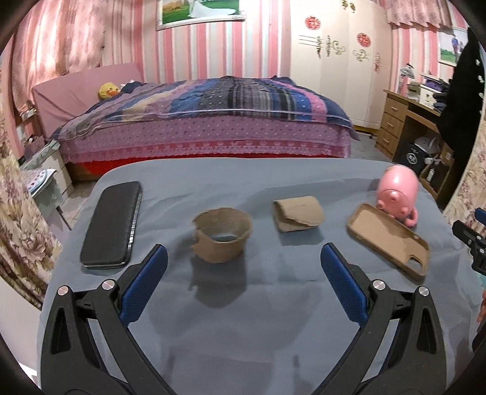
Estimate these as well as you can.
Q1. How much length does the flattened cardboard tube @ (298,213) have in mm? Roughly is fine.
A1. 63 mm

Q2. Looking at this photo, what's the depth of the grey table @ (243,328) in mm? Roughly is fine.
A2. 136 mm

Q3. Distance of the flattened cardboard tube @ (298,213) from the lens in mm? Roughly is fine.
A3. 215 mm

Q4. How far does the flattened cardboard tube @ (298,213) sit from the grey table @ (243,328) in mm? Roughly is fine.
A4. 141 mm

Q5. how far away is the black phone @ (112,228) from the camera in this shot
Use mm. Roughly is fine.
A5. 202 mm

